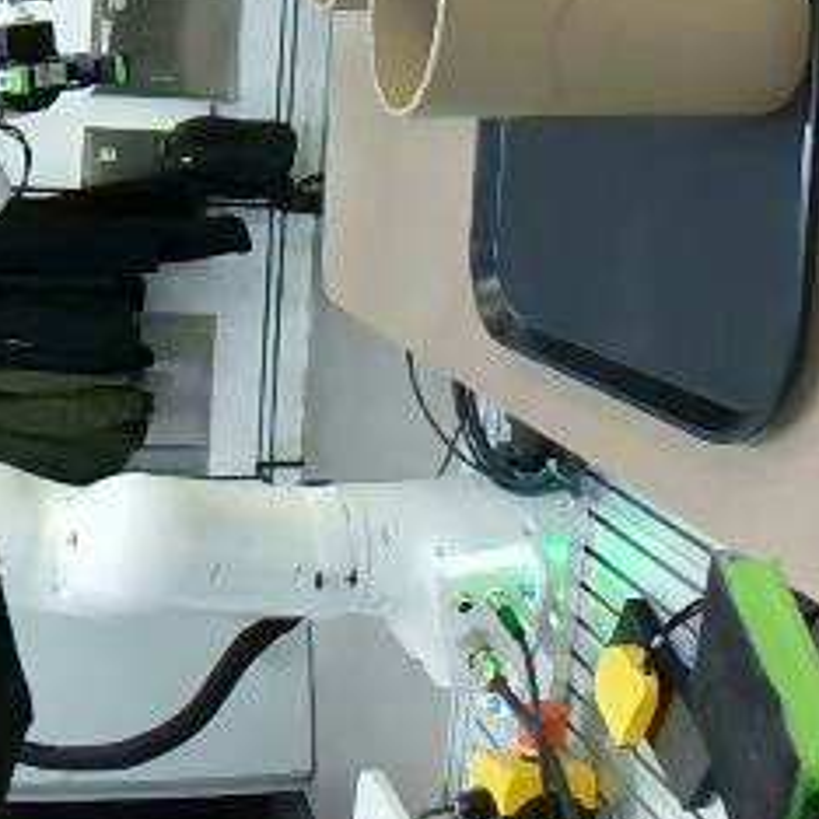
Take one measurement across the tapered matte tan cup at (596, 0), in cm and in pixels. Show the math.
Physical size ≈ 17.1 cm
Edge pixels: (372, 0), (806, 0)
Size in pixels = 806 − 372 = 434 px
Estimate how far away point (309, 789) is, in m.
4.609
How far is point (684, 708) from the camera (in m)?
0.783
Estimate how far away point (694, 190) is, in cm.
55.2
